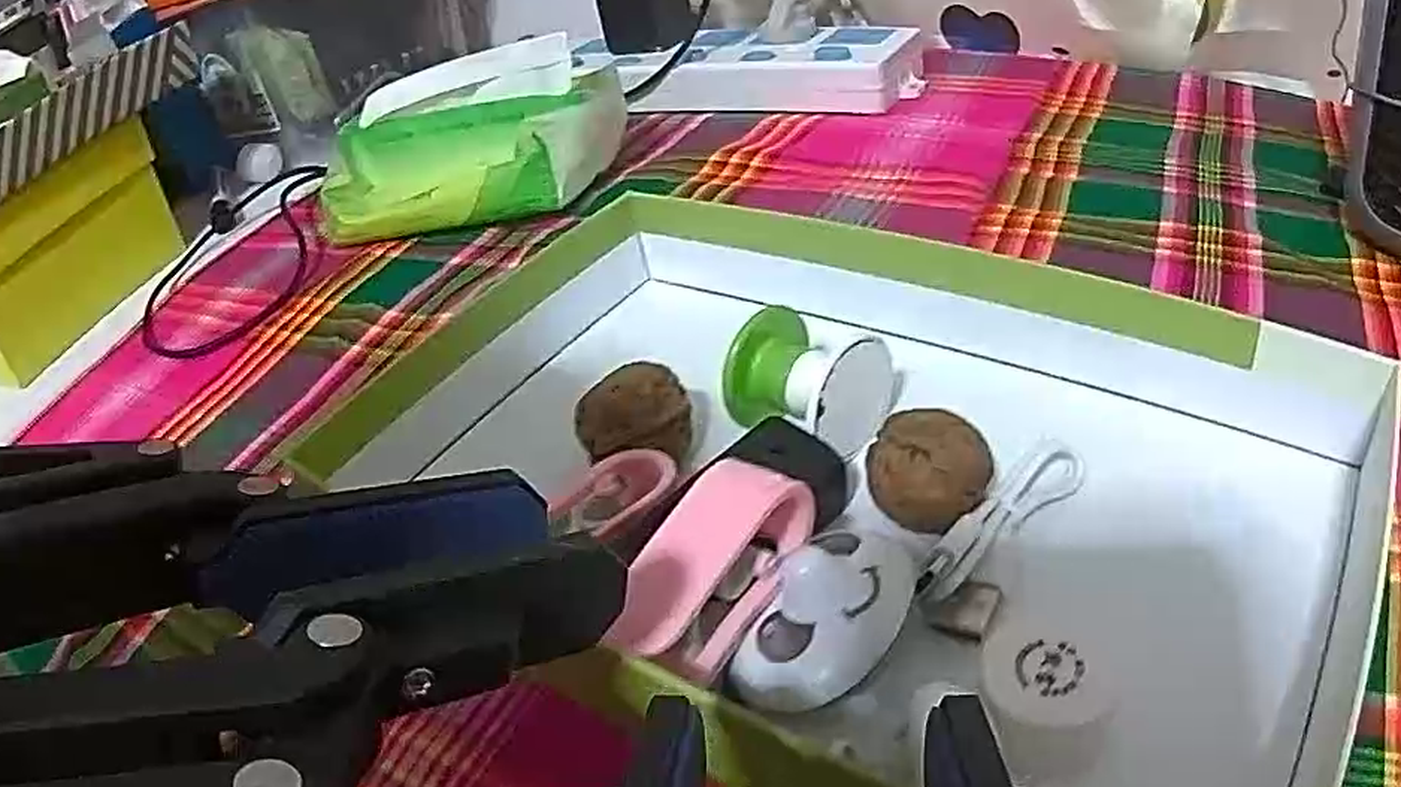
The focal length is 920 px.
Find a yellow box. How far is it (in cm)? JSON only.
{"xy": [44, 263], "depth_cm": 36.0}
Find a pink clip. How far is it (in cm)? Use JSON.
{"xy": [740, 506], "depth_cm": 17.0}
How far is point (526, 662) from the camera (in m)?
0.124
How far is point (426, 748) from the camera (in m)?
0.184
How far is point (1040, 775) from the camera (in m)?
0.160
